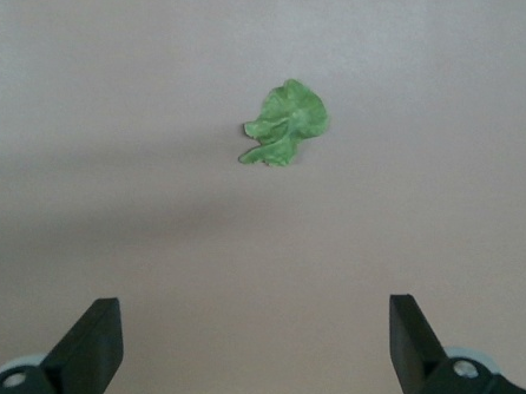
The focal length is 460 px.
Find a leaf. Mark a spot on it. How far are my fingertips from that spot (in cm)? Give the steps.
Where the fingertips would meet: at (257, 302), depth ≈ 16.4 cm
Leaf: at (293, 116), depth ≈ 58.8 cm
Ahead = object depth - fingertip depth = 58.8 - 16.4 = 42.4 cm
Right of the fingertips ≈ 1.8 cm
Down from the fingertips ≈ -8.6 cm
Straight-line distance = √(ahead² + right² + down²) = √(42.4² + 1.8² + (-8.6)²) = 43.3 cm
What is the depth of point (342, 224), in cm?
62.6
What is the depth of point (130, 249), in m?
0.612
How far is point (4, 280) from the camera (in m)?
0.607
